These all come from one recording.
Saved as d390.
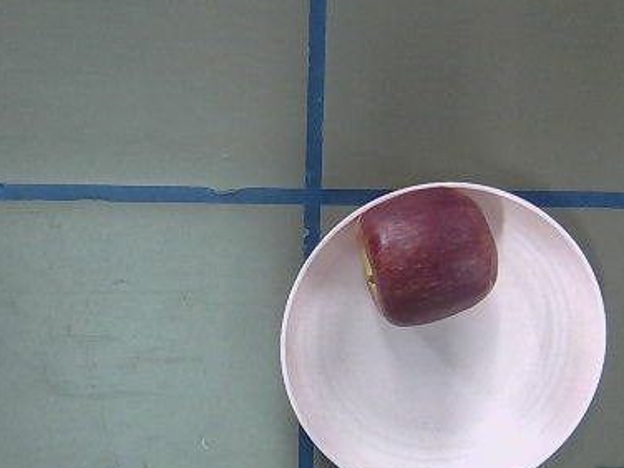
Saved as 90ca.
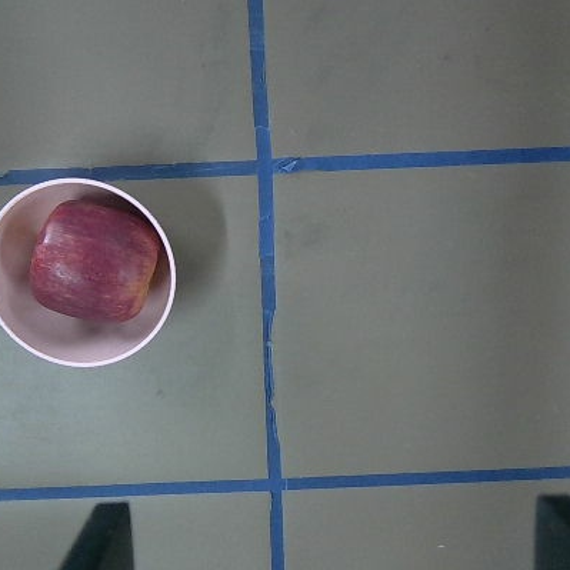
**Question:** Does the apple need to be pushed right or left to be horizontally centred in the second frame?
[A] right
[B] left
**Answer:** [A]

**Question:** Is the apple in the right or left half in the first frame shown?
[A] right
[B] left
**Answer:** [A]

